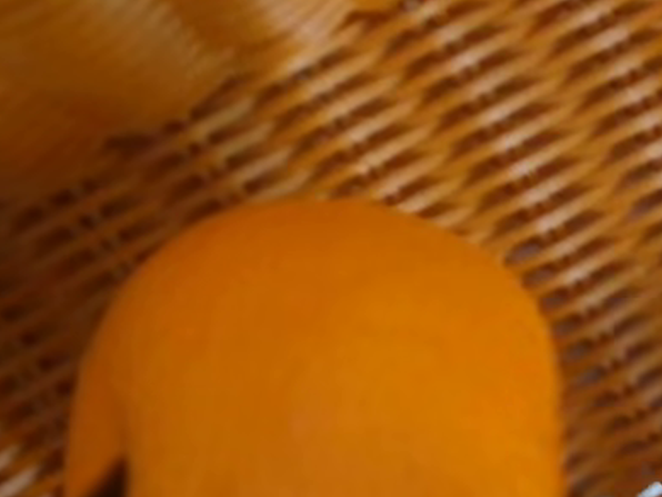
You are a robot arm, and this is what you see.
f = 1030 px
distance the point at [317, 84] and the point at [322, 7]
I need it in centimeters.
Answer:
Straight line: 1.5 centimeters.
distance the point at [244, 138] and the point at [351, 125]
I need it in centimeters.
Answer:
Straight line: 1.9 centimeters.
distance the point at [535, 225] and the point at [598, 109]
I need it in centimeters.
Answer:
Straight line: 2.3 centimeters.
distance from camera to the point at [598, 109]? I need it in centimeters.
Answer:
I'd say 18.3 centimeters.
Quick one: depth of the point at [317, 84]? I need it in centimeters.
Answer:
It's 17.6 centimeters away.
